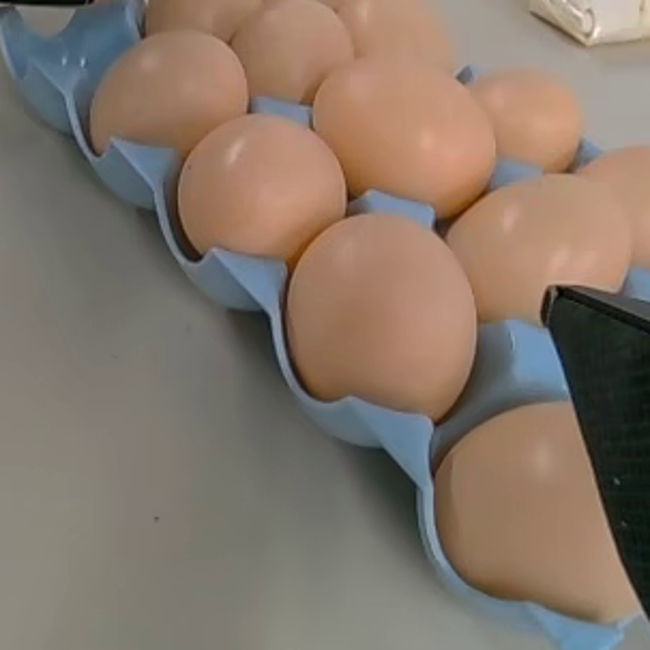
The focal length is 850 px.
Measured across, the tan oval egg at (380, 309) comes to 41 millimeters.
